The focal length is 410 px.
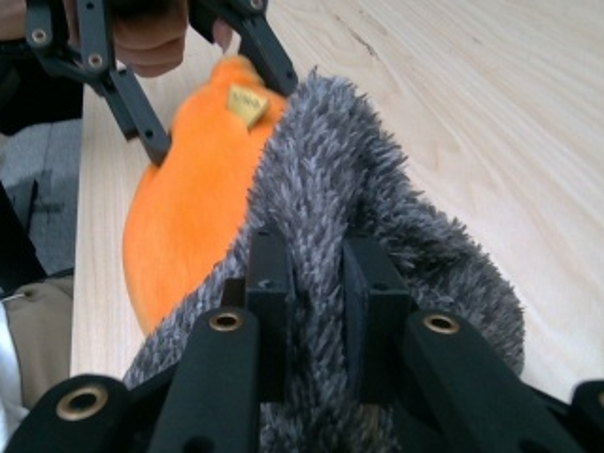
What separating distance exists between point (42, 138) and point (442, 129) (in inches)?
65.81

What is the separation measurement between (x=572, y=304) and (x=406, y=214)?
0.16 metres

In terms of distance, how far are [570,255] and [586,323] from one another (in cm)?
3.8

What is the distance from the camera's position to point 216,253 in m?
0.12

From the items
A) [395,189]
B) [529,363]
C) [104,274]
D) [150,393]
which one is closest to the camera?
[150,393]

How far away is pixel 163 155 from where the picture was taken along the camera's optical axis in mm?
152

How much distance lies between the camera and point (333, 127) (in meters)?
0.09

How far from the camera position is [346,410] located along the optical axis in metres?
0.08

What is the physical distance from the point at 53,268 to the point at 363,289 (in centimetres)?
125.4

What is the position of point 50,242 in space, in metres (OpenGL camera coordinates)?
(-0.757, -0.048, -1.165)

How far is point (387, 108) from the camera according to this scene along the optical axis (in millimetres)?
313

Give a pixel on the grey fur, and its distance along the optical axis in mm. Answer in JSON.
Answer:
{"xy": [340, 170], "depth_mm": 89}

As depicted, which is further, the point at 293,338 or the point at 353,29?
the point at 353,29

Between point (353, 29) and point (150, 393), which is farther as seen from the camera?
point (353, 29)

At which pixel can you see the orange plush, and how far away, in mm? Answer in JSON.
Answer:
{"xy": [189, 206], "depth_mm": 128}

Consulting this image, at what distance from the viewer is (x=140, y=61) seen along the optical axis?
0.21 meters

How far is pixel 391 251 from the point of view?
95 millimetres

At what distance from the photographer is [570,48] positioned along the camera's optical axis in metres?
0.34

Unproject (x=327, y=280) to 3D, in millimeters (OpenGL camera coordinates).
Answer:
(5, -11, -83)
